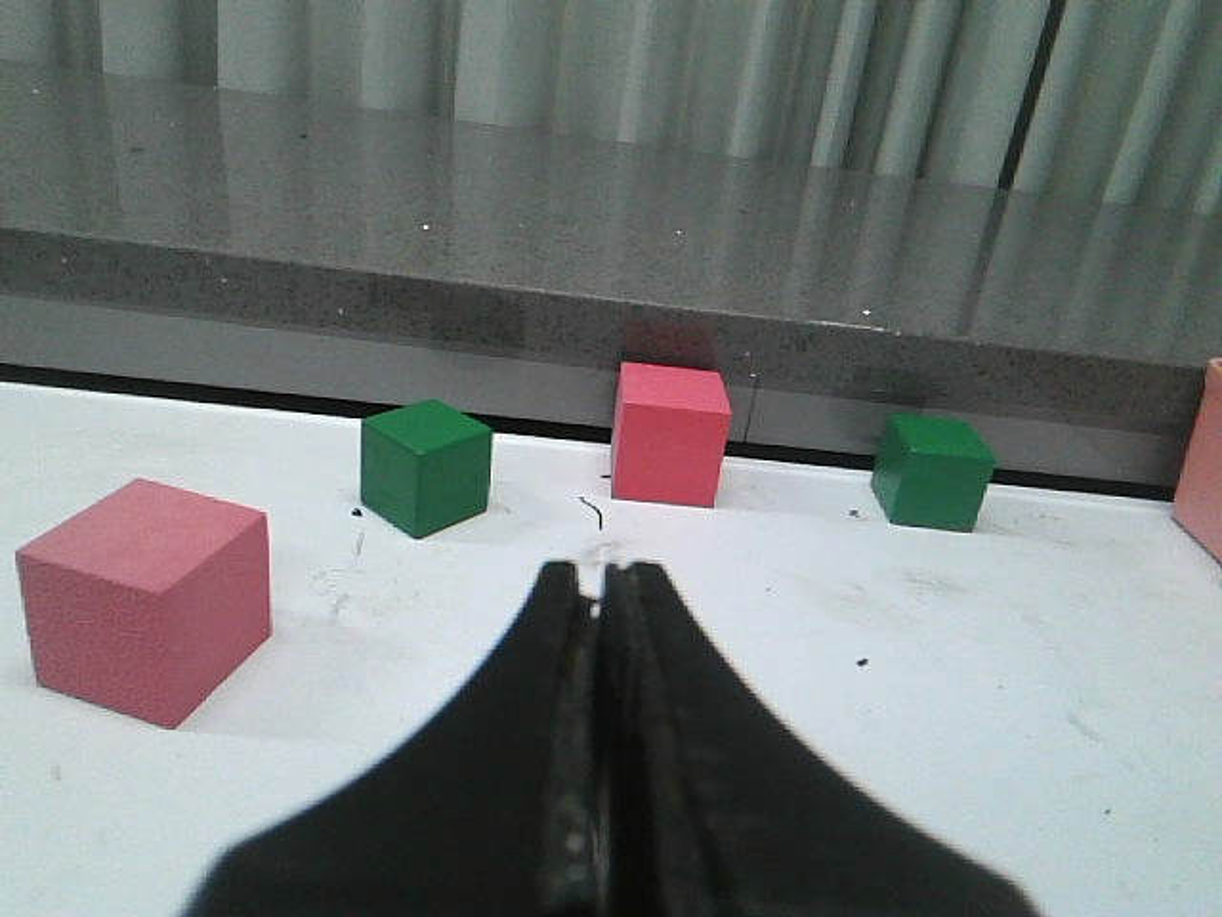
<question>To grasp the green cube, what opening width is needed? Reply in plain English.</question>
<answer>Approximately 2.5 in.</answer>
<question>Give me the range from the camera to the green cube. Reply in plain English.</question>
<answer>Roughly 17.7 in from the viewpoint.</answer>
